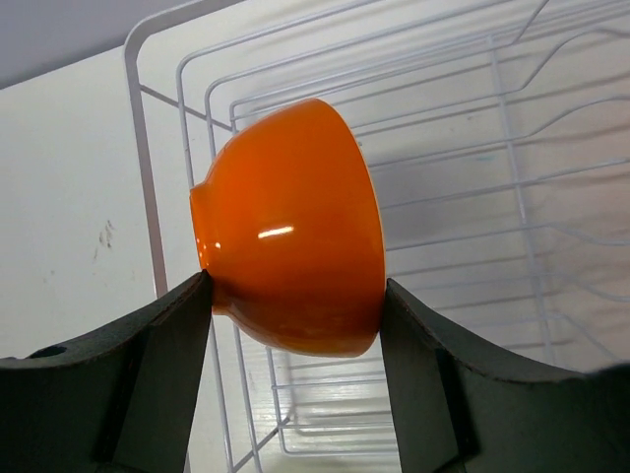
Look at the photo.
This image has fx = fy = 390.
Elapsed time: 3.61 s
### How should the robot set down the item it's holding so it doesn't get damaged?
Lower it gently until it is fully supported, then open the fingers slowly.

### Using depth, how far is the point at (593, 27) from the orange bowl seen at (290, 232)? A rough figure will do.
~276 millimeters

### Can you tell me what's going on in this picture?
A gripper with black fingers is holding a shiny orange bowl on its side in front of a white wire rack.

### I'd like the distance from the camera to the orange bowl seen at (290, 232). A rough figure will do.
~124 millimeters

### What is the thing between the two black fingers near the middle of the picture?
An orange bowl

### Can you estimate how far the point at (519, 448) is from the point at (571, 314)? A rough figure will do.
~252 millimeters

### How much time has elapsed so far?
3.61 s have elapsed.

